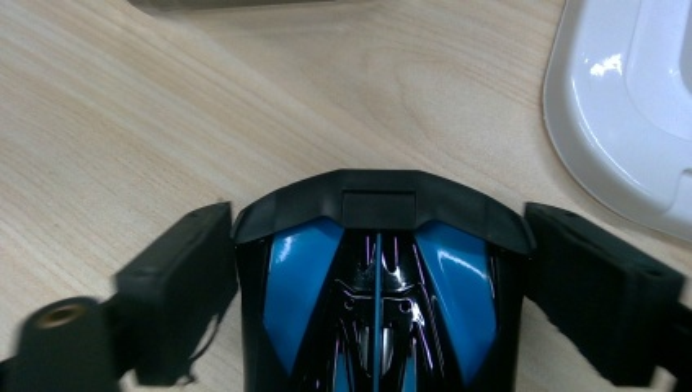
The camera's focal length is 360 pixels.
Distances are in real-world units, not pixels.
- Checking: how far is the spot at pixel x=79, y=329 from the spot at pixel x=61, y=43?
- 142 mm
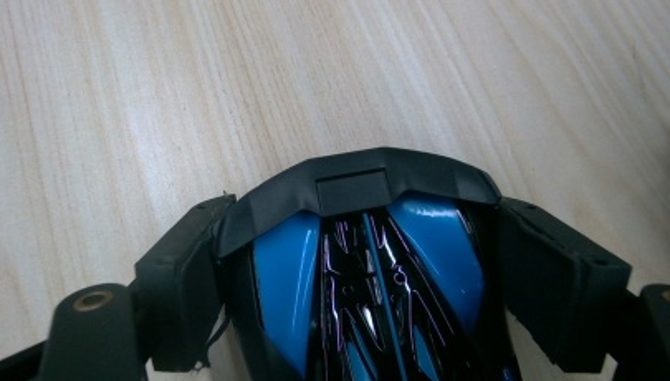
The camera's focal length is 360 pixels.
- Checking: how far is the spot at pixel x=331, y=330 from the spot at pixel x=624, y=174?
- 128 mm
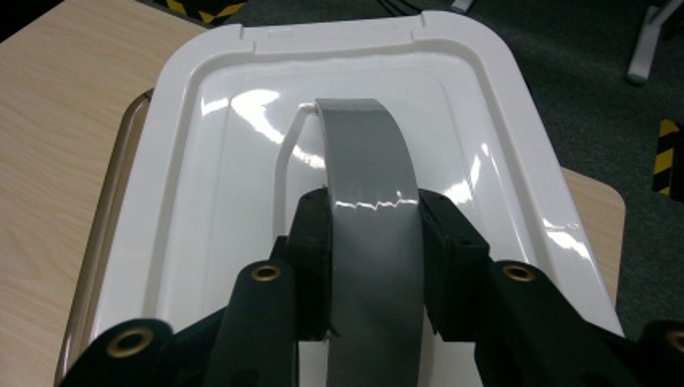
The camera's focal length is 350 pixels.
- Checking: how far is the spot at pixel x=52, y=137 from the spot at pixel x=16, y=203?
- 86 mm
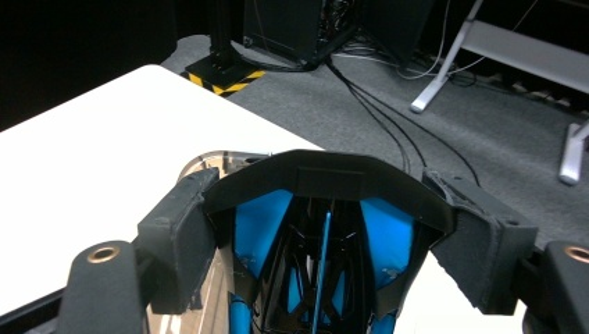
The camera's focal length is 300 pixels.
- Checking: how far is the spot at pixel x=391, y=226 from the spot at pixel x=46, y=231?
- 423 mm
